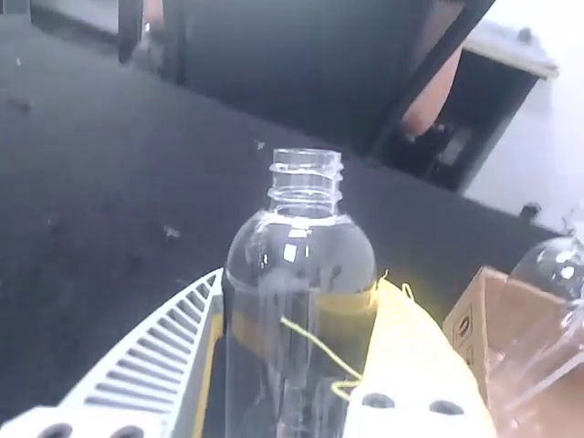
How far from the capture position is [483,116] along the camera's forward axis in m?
1.587

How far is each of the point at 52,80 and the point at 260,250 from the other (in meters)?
0.367

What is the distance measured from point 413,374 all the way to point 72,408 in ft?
0.214

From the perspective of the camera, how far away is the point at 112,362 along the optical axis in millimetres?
89

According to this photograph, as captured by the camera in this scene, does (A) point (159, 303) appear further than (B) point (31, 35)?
No

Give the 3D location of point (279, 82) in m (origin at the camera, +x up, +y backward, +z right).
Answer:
(0.188, -0.594, -0.002)

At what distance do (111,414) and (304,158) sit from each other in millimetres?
71

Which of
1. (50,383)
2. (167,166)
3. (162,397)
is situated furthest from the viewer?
(167,166)

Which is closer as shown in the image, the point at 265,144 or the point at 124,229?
the point at 124,229

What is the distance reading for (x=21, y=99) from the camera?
348 millimetres

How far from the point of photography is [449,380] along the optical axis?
0.274ft

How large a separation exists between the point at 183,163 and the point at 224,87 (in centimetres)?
33.5

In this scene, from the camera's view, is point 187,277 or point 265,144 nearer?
point 187,277

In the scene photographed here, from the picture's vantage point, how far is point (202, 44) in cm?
60.7

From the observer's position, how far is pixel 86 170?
0.297 metres

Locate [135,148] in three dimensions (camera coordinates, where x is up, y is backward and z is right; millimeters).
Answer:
(52, -333, -116)

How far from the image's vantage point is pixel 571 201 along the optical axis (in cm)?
148.4

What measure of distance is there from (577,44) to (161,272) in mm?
1756

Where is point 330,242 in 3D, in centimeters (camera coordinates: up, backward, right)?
(-0.8, -11.0, 1.3)

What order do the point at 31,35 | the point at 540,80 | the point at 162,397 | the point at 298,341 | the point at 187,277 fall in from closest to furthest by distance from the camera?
the point at 162,397 → the point at 298,341 → the point at 187,277 → the point at 31,35 → the point at 540,80

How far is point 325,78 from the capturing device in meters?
0.569

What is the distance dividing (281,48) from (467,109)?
1.244 metres

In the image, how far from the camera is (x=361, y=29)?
525 mm
